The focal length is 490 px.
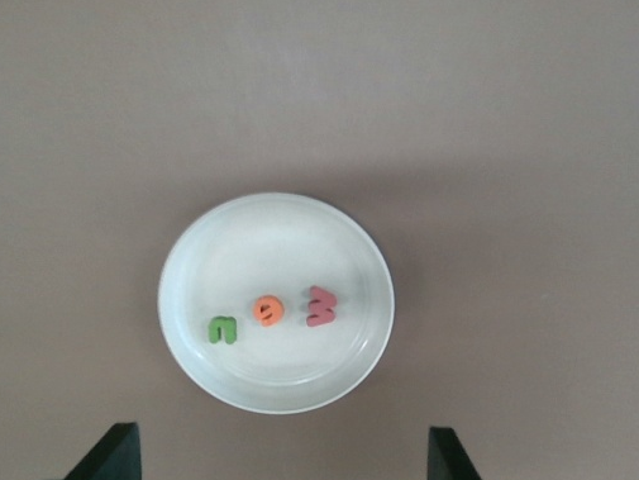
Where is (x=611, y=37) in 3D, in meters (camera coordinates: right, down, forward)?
(0.229, -0.159, 0.386)

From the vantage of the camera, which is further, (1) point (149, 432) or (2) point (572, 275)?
(1) point (149, 432)

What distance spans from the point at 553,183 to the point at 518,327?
0.131 meters

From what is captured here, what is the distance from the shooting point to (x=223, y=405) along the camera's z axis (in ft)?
1.509

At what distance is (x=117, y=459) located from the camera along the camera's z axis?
13.0 centimetres

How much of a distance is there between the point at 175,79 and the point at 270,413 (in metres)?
0.296

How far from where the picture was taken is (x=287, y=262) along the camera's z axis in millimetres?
425

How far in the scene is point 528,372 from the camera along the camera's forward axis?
1.474 ft

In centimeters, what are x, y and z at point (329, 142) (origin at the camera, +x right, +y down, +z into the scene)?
(0.8, -8.0, 40.6)

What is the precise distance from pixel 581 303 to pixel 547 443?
0.145m

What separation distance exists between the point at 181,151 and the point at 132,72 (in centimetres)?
7.1

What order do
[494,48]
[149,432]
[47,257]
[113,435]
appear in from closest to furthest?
[113,435]
[494,48]
[47,257]
[149,432]

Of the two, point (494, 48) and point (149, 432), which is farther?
point (149, 432)

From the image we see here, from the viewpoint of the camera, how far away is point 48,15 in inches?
15.18

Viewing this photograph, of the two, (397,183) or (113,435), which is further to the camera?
(397,183)

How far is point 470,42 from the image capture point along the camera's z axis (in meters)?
0.388

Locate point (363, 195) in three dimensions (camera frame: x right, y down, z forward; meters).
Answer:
(0.037, -0.037, 0.415)

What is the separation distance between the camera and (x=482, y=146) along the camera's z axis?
0.405m

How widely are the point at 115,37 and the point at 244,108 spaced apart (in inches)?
4.47

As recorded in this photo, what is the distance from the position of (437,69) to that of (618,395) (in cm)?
34.6

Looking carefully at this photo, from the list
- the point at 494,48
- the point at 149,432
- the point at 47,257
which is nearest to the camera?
the point at 494,48

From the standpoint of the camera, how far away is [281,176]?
41.2 centimetres

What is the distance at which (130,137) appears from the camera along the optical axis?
0.406 meters
